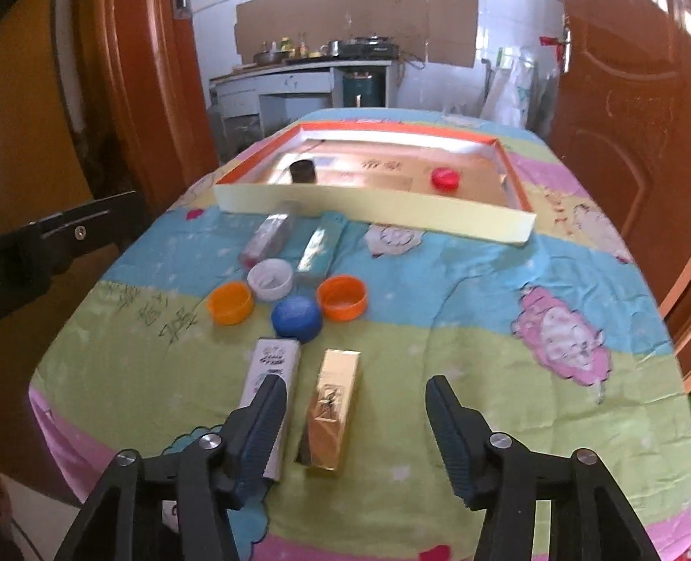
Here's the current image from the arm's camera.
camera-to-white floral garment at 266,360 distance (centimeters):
white floral garment not found
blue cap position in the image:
297,317
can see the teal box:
yes
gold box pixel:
331,413
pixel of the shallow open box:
364,208
